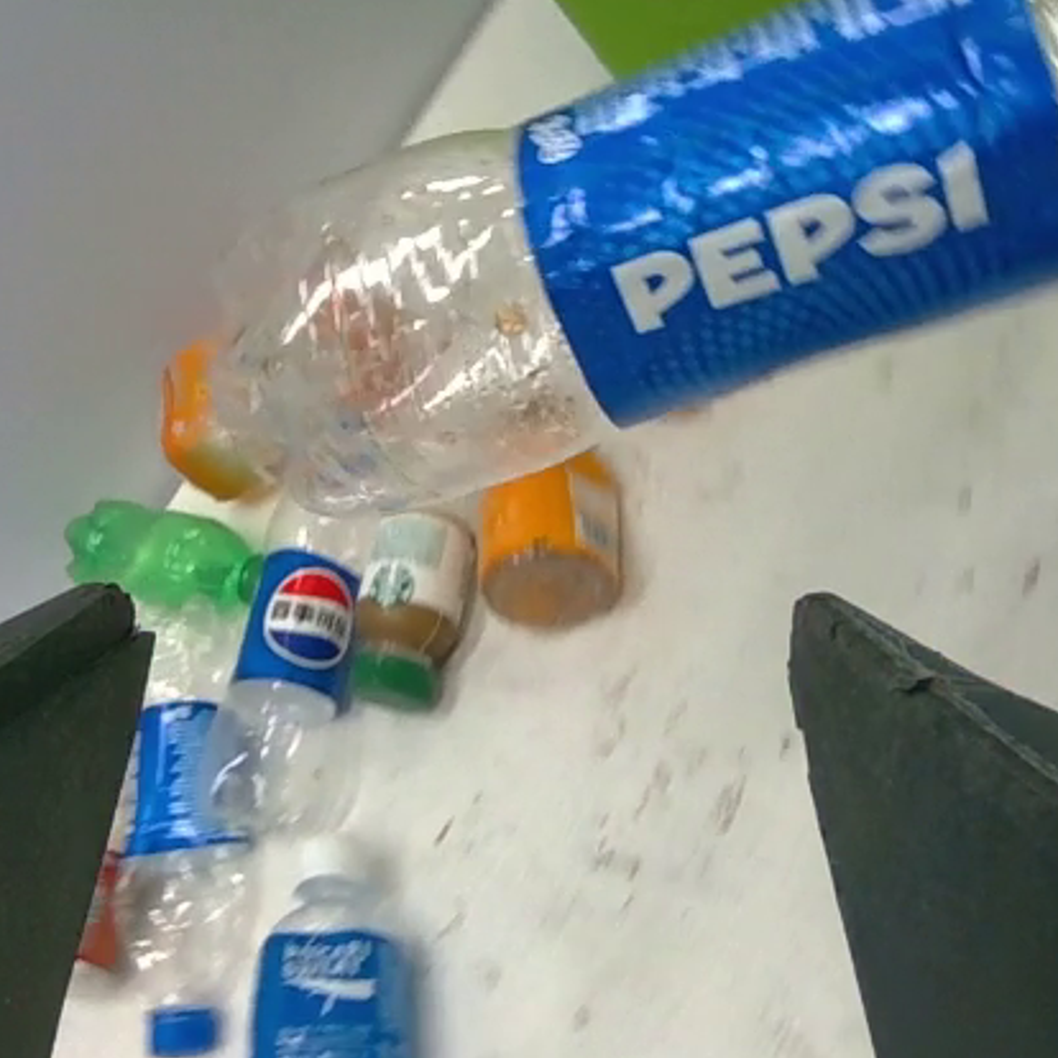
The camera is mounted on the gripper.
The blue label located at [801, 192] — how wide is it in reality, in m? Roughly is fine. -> 0.05
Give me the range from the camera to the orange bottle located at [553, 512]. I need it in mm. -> 497
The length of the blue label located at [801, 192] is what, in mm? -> 75
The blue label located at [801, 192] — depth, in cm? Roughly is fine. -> 16
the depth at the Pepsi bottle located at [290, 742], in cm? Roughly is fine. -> 56
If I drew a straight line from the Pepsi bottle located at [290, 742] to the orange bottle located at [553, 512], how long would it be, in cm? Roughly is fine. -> 19
